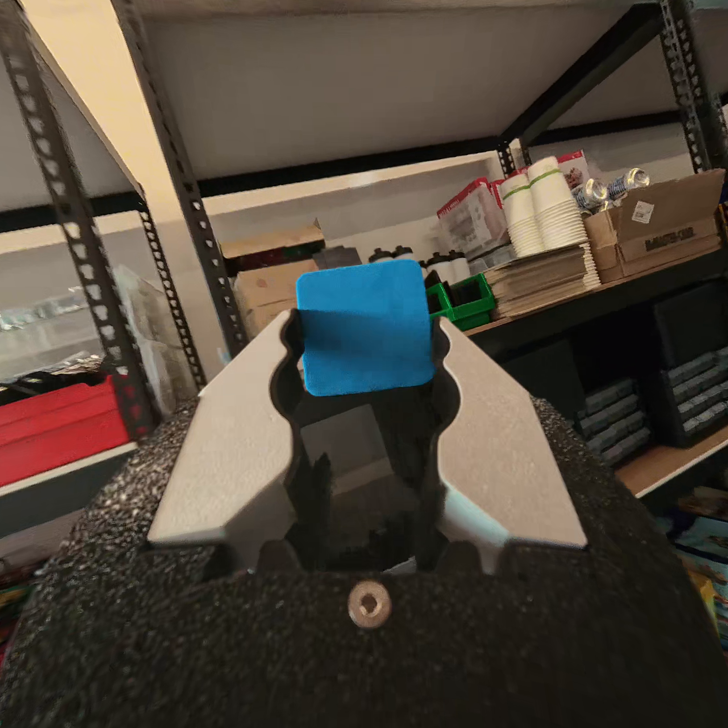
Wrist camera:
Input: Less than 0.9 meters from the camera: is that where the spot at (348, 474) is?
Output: No.
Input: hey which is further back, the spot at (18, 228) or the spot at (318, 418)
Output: spot at (18, 228)
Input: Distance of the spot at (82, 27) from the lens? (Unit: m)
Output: 1.100
